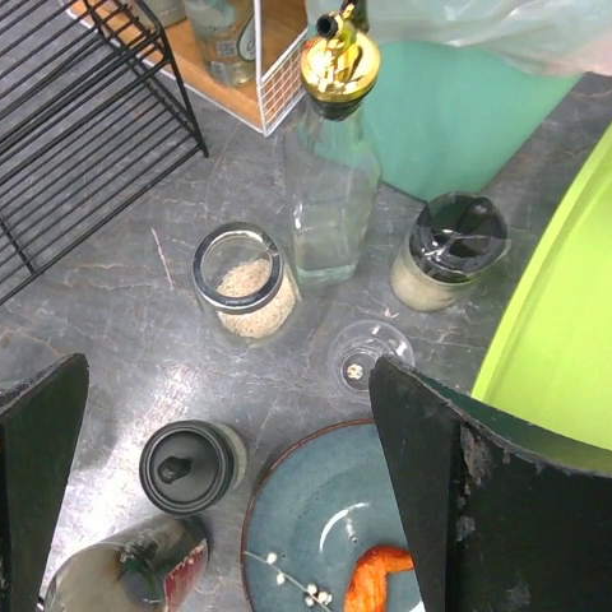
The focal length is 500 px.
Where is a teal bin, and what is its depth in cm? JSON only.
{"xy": [449, 111], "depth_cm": 33.0}
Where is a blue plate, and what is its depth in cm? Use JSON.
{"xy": [325, 504], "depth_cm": 40.6}
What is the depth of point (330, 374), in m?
0.441
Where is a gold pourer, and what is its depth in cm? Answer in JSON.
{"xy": [342, 58], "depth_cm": 21.1}
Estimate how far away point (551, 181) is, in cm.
45.8
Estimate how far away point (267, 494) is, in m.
0.401
